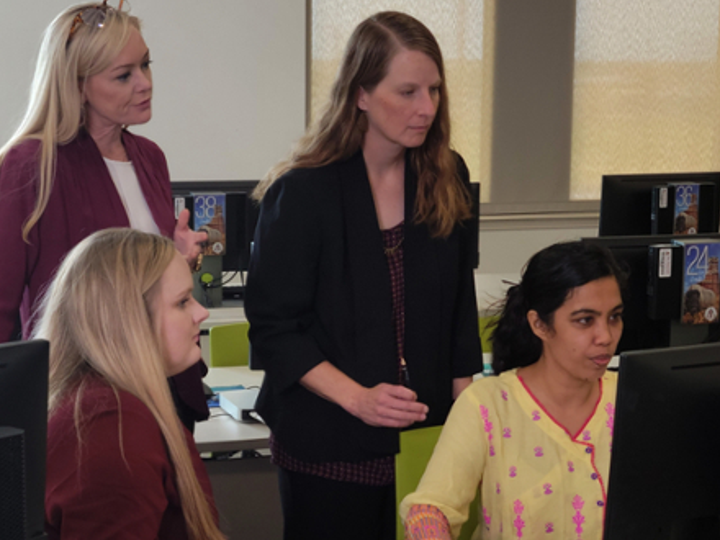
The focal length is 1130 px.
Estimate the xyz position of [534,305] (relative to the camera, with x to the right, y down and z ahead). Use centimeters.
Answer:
(31, 6, 206)

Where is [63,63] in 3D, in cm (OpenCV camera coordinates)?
(-56, -39, 213)

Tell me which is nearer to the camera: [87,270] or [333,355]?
[87,270]

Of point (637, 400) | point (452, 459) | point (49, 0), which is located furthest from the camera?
point (49, 0)

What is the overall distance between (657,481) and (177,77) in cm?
431

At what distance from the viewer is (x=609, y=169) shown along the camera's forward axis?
614 centimetres

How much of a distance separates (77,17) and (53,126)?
0.21 m

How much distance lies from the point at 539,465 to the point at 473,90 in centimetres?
412

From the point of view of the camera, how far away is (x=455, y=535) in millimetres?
1915

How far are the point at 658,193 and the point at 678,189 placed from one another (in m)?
0.08

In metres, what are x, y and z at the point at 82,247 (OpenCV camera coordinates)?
(-0.39, -0.03, 1.57)

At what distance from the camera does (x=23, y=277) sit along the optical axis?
6.86 feet

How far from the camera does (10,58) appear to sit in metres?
5.10

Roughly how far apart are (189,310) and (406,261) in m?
0.55

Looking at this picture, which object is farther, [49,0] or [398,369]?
[49,0]

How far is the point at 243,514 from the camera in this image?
2.82 metres

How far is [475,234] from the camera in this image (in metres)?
2.17

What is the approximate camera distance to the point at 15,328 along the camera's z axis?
2099 millimetres

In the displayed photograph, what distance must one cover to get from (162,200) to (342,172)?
0.49m

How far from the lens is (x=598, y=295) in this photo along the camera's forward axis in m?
2.00

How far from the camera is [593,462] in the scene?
1.94 meters

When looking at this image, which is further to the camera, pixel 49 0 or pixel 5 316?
pixel 49 0

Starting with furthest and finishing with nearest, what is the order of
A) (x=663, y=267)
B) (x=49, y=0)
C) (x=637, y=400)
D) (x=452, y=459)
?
(x=49, y=0), (x=663, y=267), (x=452, y=459), (x=637, y=400)
